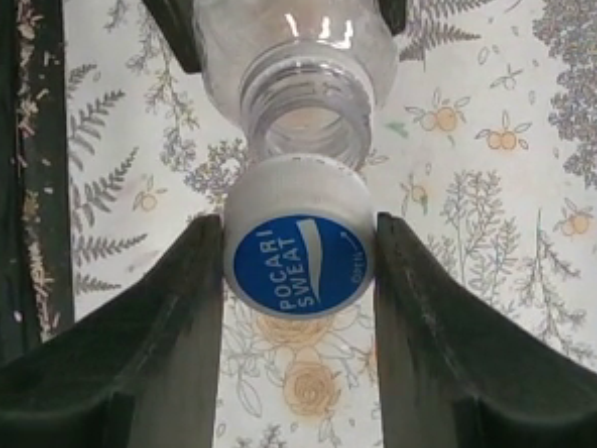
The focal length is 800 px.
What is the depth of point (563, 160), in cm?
43.5
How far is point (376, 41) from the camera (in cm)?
20.0
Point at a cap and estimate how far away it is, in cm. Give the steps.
Position in the image: (297, 210)
Opposite edges: (299, 154), (299, 317)
Size in pixels = 317 - 154 = 163 px
Physical size ≈ 3.0 cm
Distance from the camera = focal length · physical size / size in pixels = 800 · 3.0 / 163 = 14.7 cm
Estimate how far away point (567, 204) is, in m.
0.433
